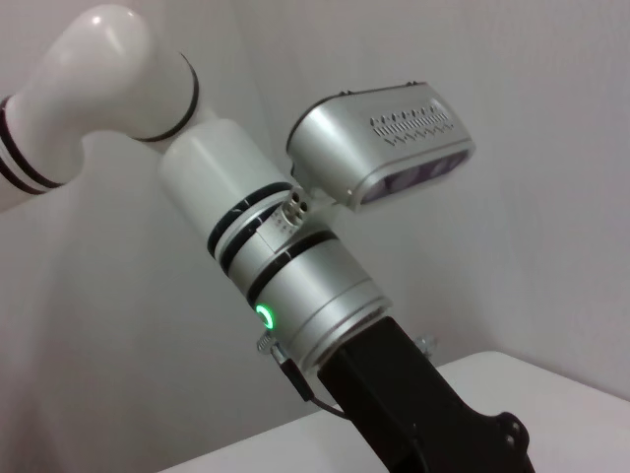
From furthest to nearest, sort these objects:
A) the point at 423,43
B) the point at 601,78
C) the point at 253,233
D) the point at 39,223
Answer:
the point at 39,223 → the point at 423,43 → the point at 601,78 → the point at 253,233

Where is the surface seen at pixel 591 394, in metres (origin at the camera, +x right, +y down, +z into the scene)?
(0.291, 0.169, 0.649)

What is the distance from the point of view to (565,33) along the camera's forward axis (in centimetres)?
57.0

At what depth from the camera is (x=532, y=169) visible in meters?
0.66

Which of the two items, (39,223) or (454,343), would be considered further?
(39,223)

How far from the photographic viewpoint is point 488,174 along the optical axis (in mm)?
730

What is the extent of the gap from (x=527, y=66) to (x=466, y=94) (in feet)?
0.36

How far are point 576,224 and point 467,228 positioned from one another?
7.46 inches

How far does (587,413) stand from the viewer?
615mm

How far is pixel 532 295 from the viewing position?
2.369 ft

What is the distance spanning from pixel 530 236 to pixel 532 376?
0.564 ft

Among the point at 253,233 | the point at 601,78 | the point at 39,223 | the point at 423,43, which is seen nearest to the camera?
the point at 253,233

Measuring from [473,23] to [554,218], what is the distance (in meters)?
0.24

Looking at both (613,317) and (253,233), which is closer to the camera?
(253,233)

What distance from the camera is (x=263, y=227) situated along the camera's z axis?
37.7 centimetres

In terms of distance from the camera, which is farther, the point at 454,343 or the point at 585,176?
the point at 454,343

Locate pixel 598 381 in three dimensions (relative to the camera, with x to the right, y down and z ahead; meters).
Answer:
(0.304, 0.158, 0.660)

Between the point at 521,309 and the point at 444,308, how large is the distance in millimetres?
186

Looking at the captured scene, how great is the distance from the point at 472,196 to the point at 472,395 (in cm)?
24.8

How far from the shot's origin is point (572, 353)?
2.259ft

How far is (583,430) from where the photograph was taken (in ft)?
1.93

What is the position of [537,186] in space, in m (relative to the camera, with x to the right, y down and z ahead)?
(0.238, -0.056, 0.660)

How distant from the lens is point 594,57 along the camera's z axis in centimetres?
54.9
